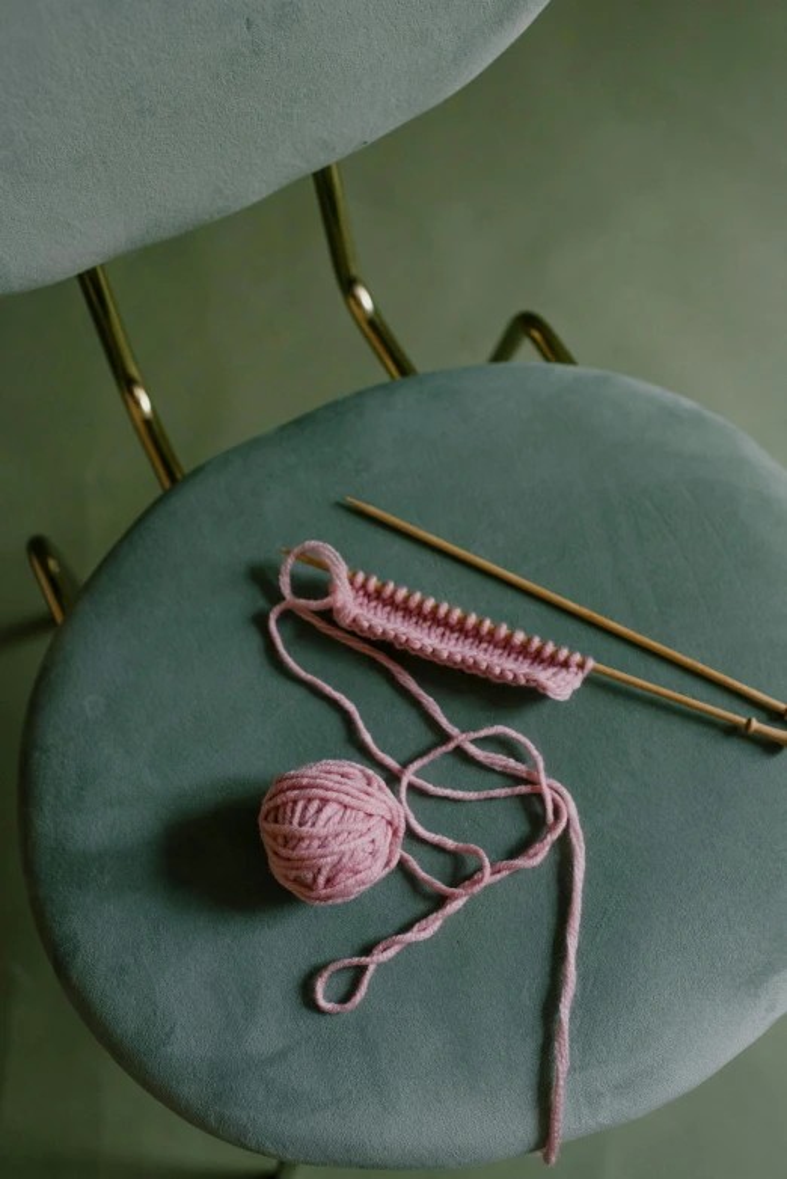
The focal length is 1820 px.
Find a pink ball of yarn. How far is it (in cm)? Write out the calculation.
Pixel: (330, 831)
Edge pixels: (269, 857), (398, 802)
Apparent span = √((398 - 269)² + (857 - 802)²) = 140 px
Real span ≈ 7.3 cm
Distance = focal length × real span / apparent span = 1820 × 7.3 / 140 = 94.9 cm
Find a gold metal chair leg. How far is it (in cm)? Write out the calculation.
Pixel: (128, 377)
Edge pixels: (86, 270), (171, 486)
Apparent span = √((171 - 86)² + (486 - 270)²) = 232 px
Real span ≈ 15.9 cm
Distance = focal length × real span / apparent span = 1820 × 15.9 / 232 = 124.7 cm
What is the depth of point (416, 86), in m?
0.995
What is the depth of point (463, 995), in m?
0.969
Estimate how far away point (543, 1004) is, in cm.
97.0
